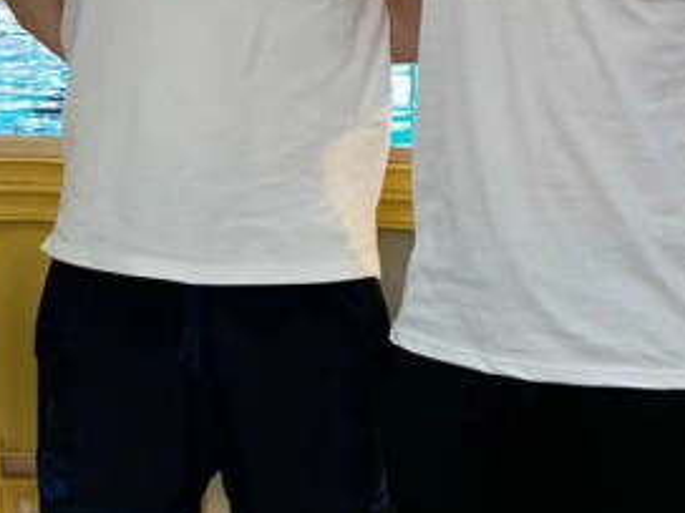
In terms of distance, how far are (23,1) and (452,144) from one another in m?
0.63

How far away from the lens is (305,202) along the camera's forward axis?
1.98 m

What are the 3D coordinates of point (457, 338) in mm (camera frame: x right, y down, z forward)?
(120, 86, 1853)

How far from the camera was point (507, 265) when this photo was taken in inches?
71.8

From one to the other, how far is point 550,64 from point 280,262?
0.40 m

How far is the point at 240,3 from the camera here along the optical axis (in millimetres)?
1921

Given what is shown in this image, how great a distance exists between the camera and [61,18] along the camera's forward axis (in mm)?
2119

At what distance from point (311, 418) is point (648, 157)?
0.51m

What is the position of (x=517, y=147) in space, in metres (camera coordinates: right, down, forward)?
(0.18, -0.11, 1.81)

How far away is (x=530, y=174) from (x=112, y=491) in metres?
0.64

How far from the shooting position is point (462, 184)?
1.84 m

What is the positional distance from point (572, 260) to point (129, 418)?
0.57 metres

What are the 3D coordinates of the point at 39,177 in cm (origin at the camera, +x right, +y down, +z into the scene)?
(-40, -10, 229)

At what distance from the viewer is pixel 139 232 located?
197cm

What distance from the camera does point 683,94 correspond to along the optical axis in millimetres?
1799

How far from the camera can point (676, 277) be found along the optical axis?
1820 mm

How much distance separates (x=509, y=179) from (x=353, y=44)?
29 cm

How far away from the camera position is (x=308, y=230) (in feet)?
6.49
